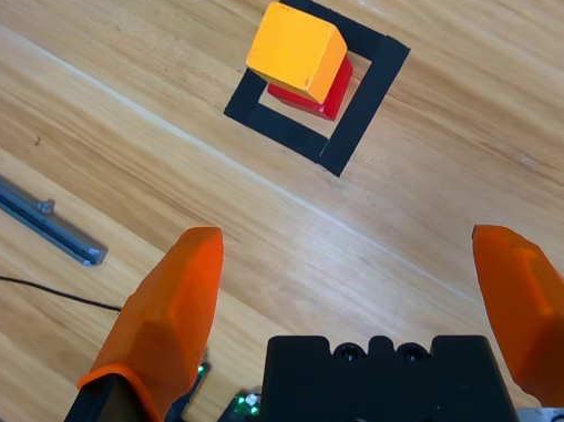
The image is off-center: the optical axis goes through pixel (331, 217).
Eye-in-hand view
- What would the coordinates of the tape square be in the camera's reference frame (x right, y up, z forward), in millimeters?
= (19, 77, 310)
